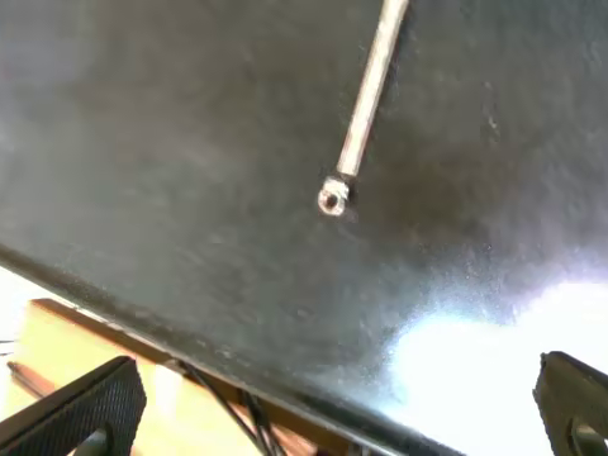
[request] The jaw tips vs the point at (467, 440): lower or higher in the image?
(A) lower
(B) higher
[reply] (B)
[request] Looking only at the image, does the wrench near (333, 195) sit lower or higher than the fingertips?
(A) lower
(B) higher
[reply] (B)
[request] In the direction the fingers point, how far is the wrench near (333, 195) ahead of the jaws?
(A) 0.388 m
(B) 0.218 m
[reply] (B)
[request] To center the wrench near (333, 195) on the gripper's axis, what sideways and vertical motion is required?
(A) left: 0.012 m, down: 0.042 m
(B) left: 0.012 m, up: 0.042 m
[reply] (A)
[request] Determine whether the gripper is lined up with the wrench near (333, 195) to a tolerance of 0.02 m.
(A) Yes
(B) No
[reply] (B)
